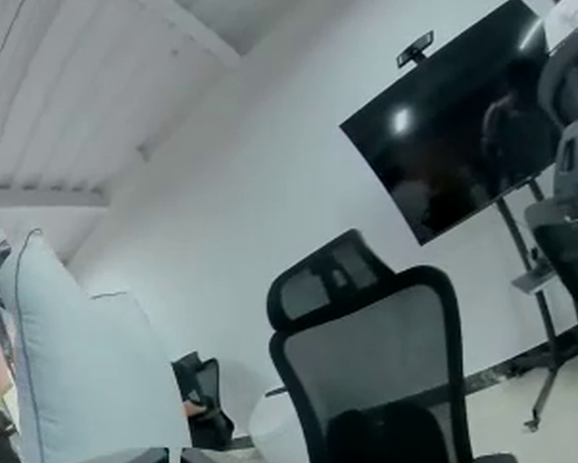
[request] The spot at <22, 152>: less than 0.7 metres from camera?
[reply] No
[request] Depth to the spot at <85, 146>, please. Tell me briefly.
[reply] 2.03 metres from the camera.
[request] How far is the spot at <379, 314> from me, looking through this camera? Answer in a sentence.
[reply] That's 0.67 metres.
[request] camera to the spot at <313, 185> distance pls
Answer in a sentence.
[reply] It's about 1.99 metres away.
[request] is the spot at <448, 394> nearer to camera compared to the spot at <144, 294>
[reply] Yes
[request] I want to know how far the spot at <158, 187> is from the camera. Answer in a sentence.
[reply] It's 2.41 metres away.
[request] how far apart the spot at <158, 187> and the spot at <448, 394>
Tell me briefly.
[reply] Roughly 2.46 metres.
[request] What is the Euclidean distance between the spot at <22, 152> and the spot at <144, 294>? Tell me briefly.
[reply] Roughly 1.63 metres in a straight line.
